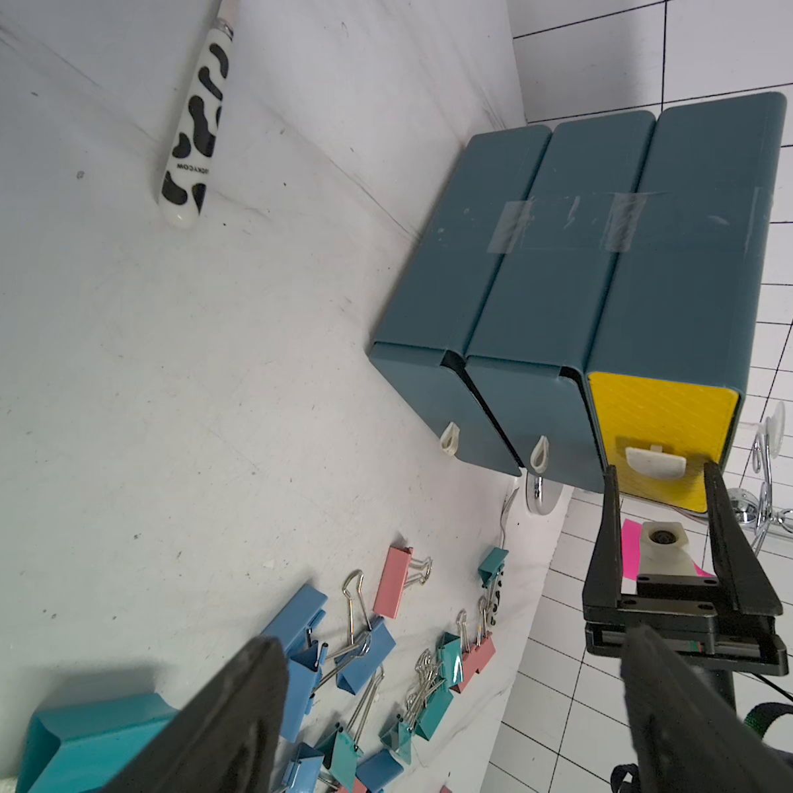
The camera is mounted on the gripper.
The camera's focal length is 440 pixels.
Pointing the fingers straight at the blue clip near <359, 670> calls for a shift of 6.3 cm left and 24.4 cm down.
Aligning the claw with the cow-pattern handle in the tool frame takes 10.1 cm left and 10.4 cm up.
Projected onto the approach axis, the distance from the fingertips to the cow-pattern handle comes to 15.7 cm.
